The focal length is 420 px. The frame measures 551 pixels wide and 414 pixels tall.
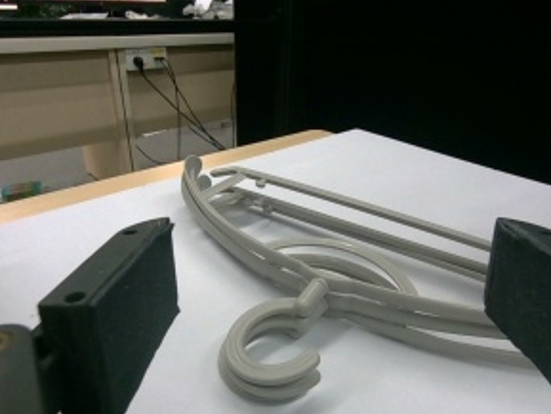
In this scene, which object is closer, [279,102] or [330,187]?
[330,187]

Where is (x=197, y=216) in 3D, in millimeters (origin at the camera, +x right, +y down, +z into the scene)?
(-75, 9, 406)

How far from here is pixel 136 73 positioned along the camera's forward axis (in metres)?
1.650

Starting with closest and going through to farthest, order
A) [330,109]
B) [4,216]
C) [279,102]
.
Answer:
1. [4,216]
2. [330,109]
3. [279,102]

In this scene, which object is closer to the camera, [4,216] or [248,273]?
[248,273]

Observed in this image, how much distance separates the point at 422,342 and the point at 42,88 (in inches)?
62.78

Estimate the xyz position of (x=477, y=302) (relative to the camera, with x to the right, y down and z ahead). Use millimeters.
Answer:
(157, 74, 311)

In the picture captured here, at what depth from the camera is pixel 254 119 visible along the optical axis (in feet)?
5.254

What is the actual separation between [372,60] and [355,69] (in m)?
0.072

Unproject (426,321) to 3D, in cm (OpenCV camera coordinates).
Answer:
(9.8, 7.4, 26.1)

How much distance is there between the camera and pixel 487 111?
0.983 m

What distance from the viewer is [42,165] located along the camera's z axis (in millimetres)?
2283

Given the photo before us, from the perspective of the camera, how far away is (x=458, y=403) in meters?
0.233

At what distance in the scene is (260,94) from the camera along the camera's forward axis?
61.30 inches

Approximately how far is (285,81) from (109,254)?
1.495 metres

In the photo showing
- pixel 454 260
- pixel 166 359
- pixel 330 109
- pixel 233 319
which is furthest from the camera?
pixel 330 109

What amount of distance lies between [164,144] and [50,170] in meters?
0.601

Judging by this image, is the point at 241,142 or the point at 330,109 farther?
the point at 241,142

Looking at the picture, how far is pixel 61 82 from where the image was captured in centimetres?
151.1

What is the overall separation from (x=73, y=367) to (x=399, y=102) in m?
1.227

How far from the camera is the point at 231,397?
0.237 meters

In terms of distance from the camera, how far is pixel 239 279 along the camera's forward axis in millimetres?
336

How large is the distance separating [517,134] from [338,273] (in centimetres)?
83.4
